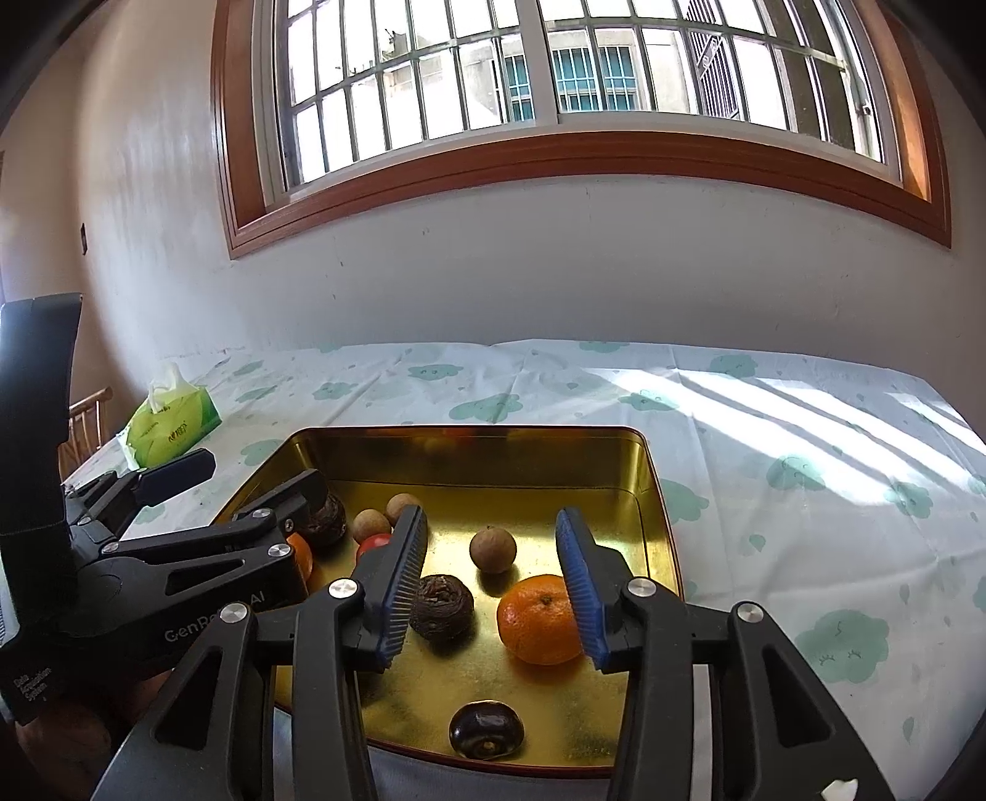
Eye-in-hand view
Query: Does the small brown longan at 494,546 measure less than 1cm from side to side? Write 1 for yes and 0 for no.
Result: 0
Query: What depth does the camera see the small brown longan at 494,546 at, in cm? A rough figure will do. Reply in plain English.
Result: That's 18cm.
